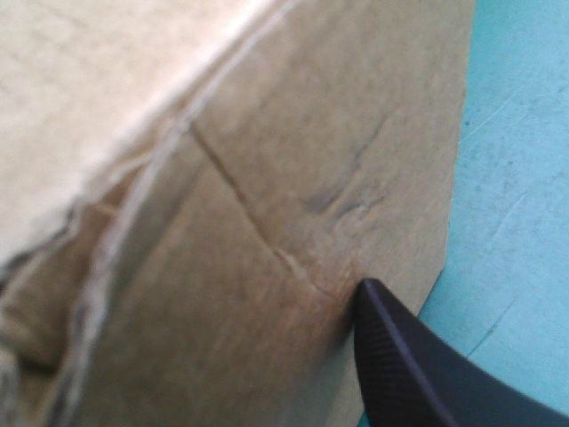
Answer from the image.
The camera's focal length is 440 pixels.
- Say the depth of the surface at (253, 325).
A: 1.9 cm B: 3.1 cm C: 4.9 cm D: 7.7 cm
- D
- Say the depth of the surface at (308, 385).
A: 6.7 cm B: 2.5 cm C: 4.1 cm D: 11.1 cm
- D
- Say the depth of the surface at (524, 86).
A: 47.4 cm B: 6.3 cm C: 24.2 cm D: 12.3 cm
- C
- Say the depth of the surface at (415, 195).
A: 12.7 cm B: 7.3 cm
- A
- Say the depth of the surface at (556, 120).
A: 23.0 cm B: 63.3 cm C: 38.1 cm D: 13.8 cm
- A
- Say the depth of the surface at (514, 329).
A: 83.8 cm B: 41.0 cm C: 9.8 cm D: 20.1 cm
- D
- Estimate the distance from the camera to the surface at (271, 156).
A: 1.4 cm B: 3.0 cm C: 6.5 cm D: 0.6 cm
- C
